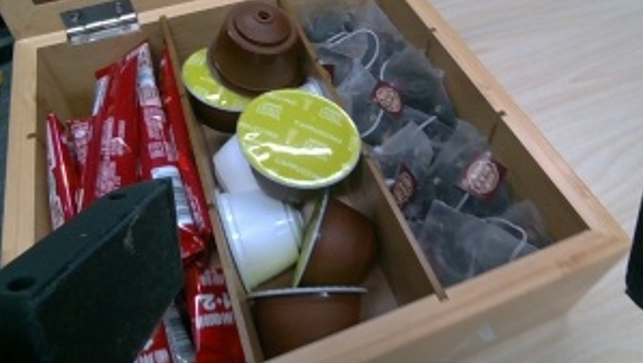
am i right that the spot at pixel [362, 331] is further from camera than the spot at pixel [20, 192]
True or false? false
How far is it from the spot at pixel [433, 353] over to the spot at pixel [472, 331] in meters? Close to 0.018 m.
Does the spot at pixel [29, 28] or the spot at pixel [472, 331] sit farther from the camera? The spot at pixel [29, 28] is the farther one.
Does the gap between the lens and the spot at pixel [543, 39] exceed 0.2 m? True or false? true
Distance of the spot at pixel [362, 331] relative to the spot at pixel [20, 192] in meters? They're about 0.158 m apart.
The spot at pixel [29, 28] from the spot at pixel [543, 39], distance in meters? About 0.353 m.
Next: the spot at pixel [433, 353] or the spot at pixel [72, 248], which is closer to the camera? The spot at pixel [72, 248], by the look of it.
